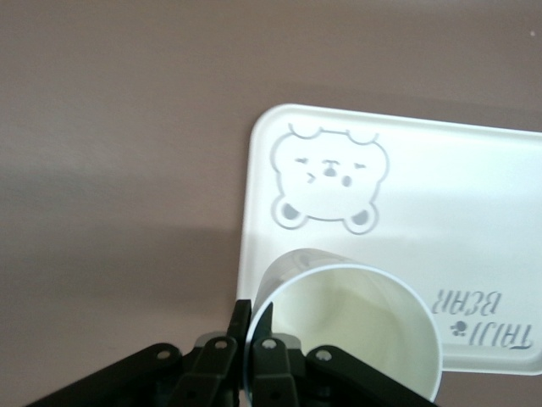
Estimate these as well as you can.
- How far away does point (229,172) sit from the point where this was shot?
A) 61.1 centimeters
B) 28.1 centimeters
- B
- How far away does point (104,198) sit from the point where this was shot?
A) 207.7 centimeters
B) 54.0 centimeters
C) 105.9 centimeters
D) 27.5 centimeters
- D
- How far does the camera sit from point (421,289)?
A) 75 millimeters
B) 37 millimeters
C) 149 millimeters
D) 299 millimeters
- D
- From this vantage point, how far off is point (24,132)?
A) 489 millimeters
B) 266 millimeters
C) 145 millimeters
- B
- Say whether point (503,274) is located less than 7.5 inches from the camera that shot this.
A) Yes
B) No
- B
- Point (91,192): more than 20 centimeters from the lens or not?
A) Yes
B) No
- A
